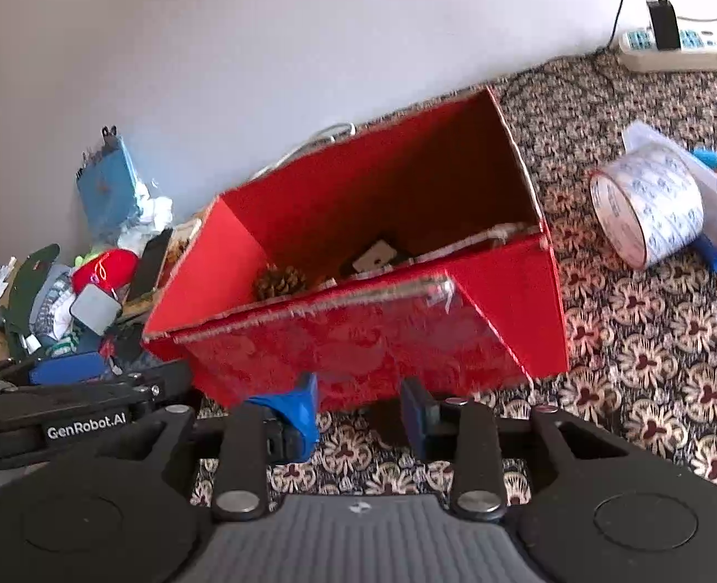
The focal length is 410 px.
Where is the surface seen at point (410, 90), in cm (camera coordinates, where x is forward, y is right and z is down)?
(63.6, 8.8, -34.1)

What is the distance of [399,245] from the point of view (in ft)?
1.259

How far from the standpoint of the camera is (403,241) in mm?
419

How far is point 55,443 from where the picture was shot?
12.4 centimetres

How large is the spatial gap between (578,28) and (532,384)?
1.880ft

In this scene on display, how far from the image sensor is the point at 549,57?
53.5 centimetres

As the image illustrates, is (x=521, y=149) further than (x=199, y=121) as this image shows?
No

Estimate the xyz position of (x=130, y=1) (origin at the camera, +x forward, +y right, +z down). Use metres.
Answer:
(0.544, -0.435, -0.544)

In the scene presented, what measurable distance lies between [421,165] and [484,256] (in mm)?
200

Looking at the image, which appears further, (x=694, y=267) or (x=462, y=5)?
(x=462, y=5)

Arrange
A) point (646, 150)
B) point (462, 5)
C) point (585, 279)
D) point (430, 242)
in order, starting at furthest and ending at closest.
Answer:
point (462, 5), point (430, 242), point (585, 279), point (646, 150)

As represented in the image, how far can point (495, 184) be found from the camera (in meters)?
0.358

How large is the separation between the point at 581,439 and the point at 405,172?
0.327 m

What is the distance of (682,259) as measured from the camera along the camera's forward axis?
24.8 centimetres

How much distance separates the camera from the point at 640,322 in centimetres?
24.2

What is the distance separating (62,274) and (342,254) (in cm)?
63.0

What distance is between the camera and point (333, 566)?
1.74 inches

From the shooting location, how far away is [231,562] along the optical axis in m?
0.044

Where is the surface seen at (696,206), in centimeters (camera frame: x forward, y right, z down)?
(20.8, 23.4, -5.7)

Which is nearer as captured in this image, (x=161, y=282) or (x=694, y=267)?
(x=694, y=267)

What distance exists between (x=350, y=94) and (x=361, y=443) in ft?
1.918

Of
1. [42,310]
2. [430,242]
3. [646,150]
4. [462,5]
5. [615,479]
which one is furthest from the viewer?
[42,310]

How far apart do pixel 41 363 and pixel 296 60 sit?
0.627 metres
